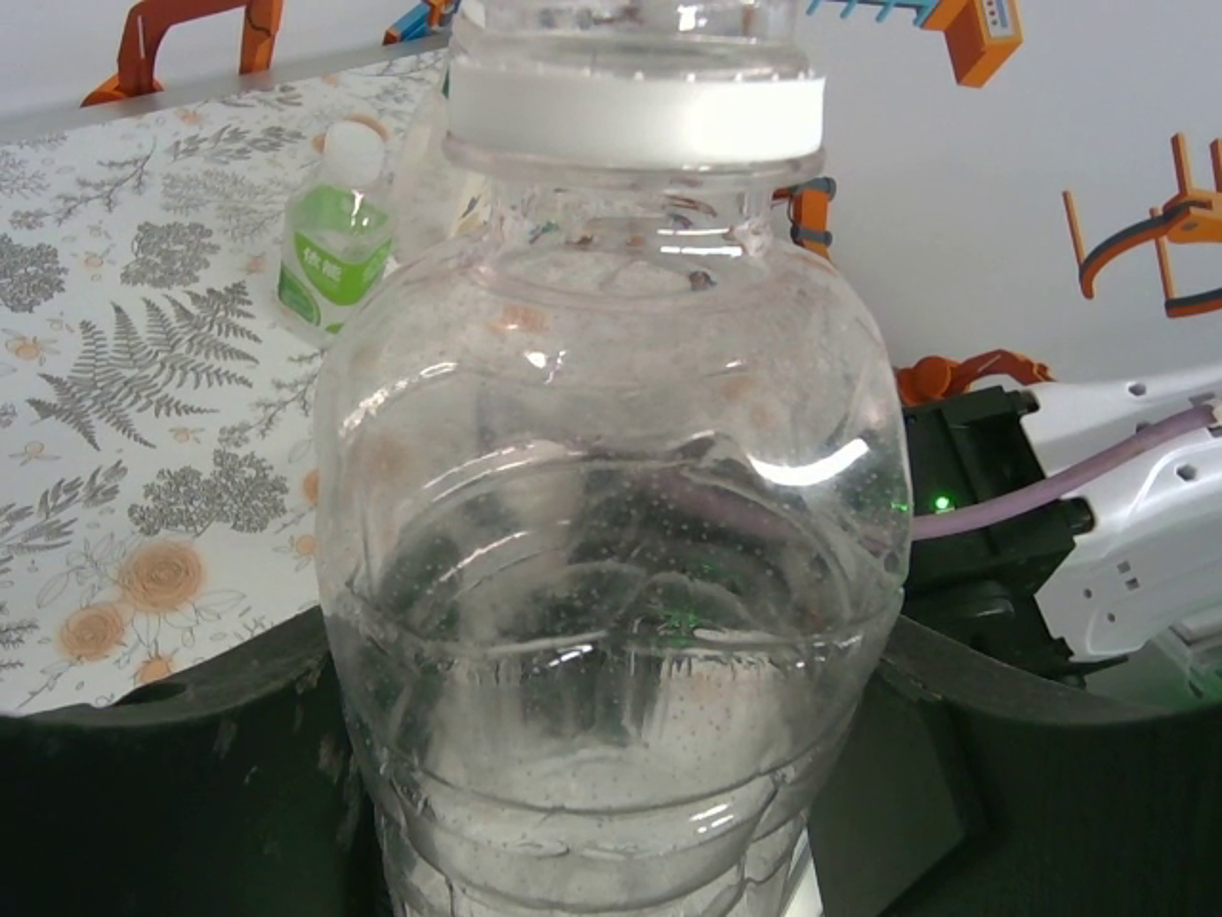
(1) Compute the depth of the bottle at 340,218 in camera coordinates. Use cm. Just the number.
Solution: 44.3
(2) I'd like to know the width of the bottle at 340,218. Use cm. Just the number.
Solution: 6.4
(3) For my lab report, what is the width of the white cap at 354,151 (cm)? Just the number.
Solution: 3.1
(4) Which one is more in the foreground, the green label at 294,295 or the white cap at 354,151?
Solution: white cap
